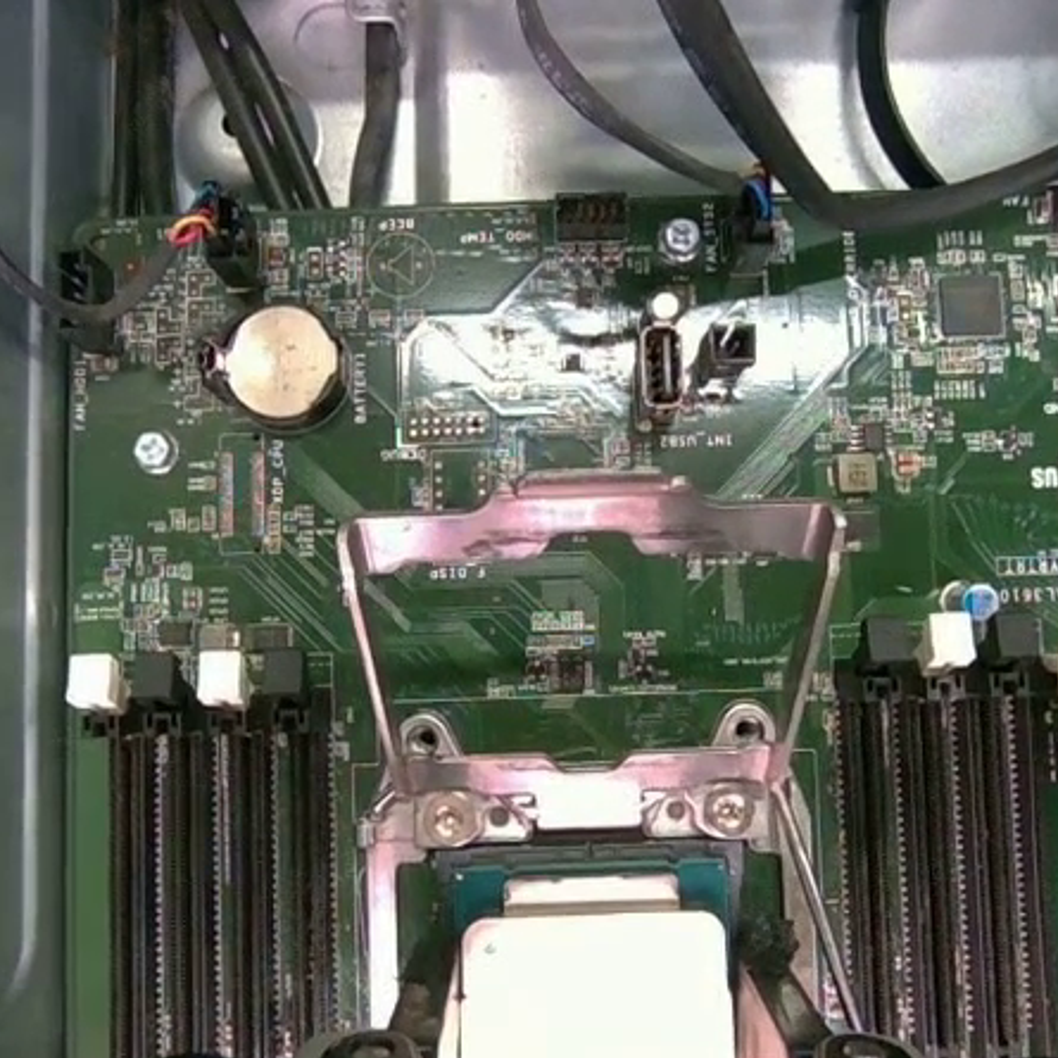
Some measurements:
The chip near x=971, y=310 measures 0.4 inches across.
